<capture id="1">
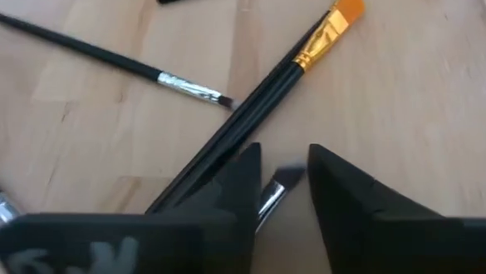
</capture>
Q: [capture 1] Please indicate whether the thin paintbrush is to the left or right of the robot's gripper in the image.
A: left
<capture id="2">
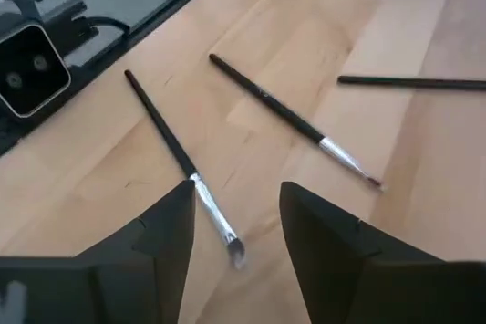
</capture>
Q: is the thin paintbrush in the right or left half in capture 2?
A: right
